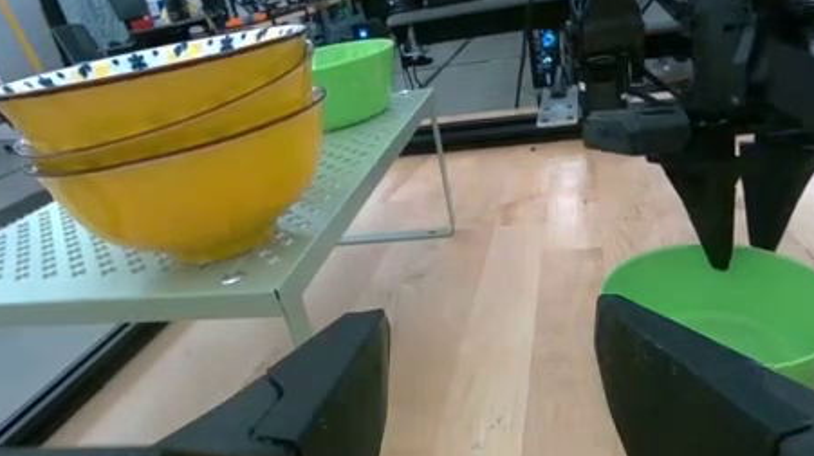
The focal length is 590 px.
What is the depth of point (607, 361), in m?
0.099
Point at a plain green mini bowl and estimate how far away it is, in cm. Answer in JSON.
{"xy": [766, 307], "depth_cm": 33.7}
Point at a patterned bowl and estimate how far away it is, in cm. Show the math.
Location: (80, 107)
Edges: (13, 123), (304, 51)
Apparent size = sqrt((304 - 13)^2 + (123 - 51)^2) = 300 px
Actual size ≈ 10.0 cm
Depth = focal length * actual size / apparent size = 590 * 10.0 / 300 = 19.7 cm
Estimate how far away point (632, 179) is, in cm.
58.6
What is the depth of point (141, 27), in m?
3.625
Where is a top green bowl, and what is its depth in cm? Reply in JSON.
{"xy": [352, 63], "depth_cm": 41.1}
